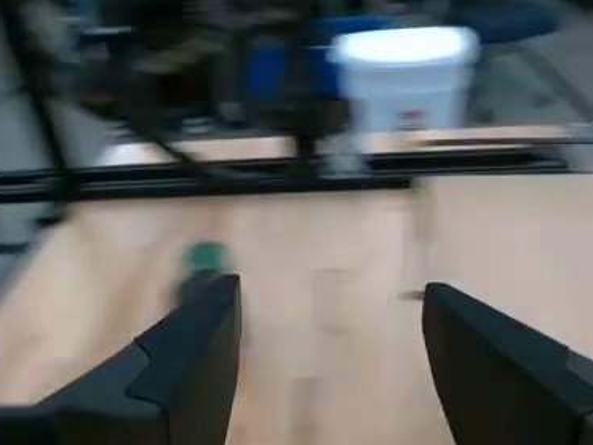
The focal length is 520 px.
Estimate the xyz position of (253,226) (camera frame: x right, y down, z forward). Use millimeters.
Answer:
(-59, 5, 701)

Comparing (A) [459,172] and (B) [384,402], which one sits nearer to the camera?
(B) [384,402]

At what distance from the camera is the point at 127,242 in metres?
0.691

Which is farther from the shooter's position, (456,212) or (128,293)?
(128,293)

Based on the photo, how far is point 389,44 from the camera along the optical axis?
70.60 inches

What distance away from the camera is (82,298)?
0.603 meters

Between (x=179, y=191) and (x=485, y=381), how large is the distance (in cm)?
72.5

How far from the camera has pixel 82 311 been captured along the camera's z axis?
1.918 ft

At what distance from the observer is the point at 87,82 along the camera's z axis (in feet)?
1.182

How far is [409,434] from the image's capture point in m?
0.434

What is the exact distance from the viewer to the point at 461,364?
8.9 centimetres

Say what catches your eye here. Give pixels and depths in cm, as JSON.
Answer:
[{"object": "white bucket", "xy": [405, 74], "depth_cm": 172.1}]

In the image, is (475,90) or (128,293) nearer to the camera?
(128,293)

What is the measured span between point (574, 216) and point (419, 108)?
4.807 feet

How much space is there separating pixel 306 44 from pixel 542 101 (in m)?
2.556

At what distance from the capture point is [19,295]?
616 mm

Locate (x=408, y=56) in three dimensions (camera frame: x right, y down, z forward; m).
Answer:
(0.369, -0.547, 1.704)

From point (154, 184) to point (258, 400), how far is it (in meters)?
0.419
